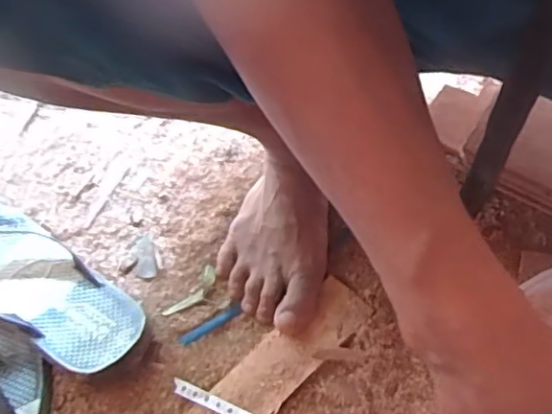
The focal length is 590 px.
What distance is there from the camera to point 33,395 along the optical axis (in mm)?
533

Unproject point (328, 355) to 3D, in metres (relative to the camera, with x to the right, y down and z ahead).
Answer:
(0.047, 0.133, 0.515)

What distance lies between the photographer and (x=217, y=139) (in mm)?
656

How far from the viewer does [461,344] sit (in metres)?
0.223

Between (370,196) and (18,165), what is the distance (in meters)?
0.540

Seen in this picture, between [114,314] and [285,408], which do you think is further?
[114,314]

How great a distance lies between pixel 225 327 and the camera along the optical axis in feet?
1.826

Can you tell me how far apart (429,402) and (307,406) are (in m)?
0.106

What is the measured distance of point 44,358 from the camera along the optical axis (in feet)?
1.805

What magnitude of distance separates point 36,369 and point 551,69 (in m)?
0.478

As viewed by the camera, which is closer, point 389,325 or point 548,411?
point 548,411

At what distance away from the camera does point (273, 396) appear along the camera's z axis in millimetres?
505

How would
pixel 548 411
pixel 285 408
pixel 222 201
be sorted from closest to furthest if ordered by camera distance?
1. pixel 548 411
2. pixel 285 408
3. pixel 222 201

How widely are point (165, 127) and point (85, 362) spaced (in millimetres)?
269

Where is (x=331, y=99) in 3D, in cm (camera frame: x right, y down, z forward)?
(2.3, -4.1, 23.6)

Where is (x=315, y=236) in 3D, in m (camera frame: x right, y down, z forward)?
(0.039, 0.029, 0.554)

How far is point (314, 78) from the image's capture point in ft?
0.779

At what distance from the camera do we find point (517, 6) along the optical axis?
0.334 metres

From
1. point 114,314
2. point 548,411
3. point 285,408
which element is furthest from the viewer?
point 114,314

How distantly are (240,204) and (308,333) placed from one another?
15.6 centimetres

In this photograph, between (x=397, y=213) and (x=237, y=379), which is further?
(x=237, y=379)

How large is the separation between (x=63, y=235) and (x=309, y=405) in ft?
0.994

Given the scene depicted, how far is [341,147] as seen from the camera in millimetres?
241
